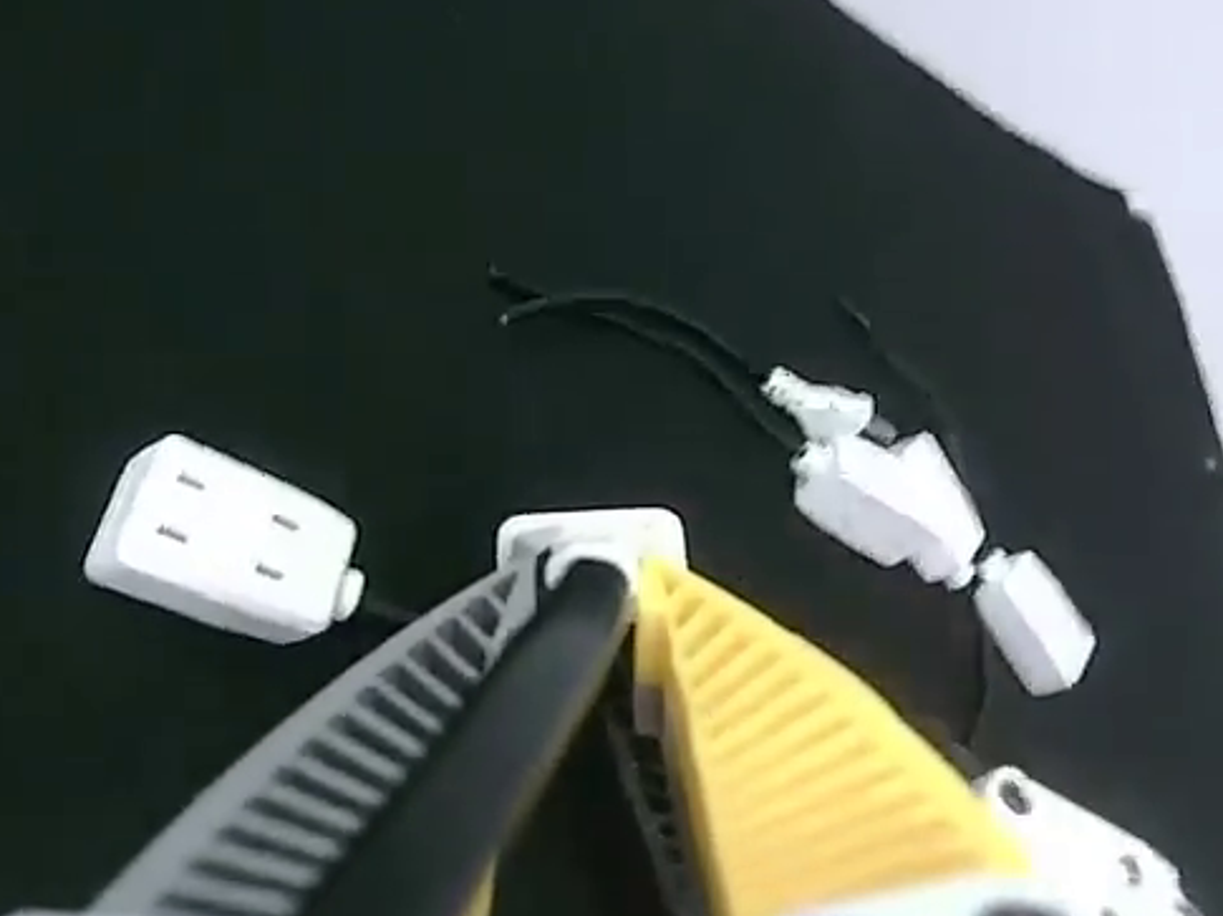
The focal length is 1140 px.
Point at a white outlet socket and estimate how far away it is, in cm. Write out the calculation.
Position in the image: (223, 536)
Endpoints: (110, 500), (362, 590)
Apparent size = √((362 − 110)² + (590 − 500)²) = 268 px
Physical size ≈ 5.9 cm
Distance = focal length × physical size / apparent size = 1140 × 5.9 / 268 = 25.1 cm
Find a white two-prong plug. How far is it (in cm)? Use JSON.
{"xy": [588, 541], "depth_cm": 13.1}
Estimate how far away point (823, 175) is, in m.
0.51
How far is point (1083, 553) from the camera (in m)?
0.54
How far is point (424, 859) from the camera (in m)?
0.08
